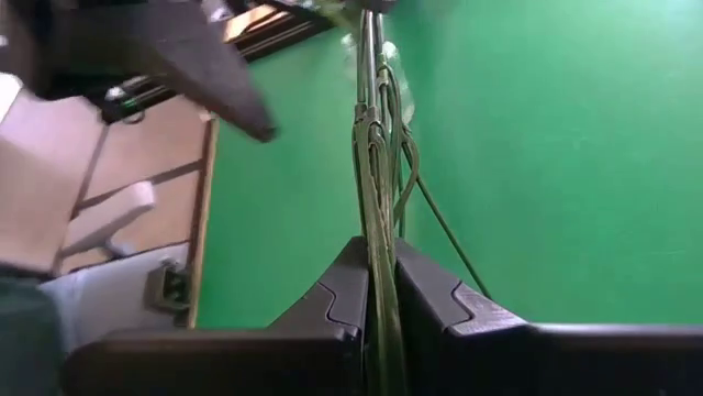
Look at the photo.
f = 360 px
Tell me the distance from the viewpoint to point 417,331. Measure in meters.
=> Approximately 0.076 meters.
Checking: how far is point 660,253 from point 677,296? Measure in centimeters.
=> Looks like 3.5 centimeters.
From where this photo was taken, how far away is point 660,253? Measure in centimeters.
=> I'd estimate 29.2 centimeters.
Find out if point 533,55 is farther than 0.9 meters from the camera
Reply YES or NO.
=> NO
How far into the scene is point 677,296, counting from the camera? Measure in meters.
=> Roughly 0.274 meters from the viewpoint.
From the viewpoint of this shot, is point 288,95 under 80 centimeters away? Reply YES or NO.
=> YES
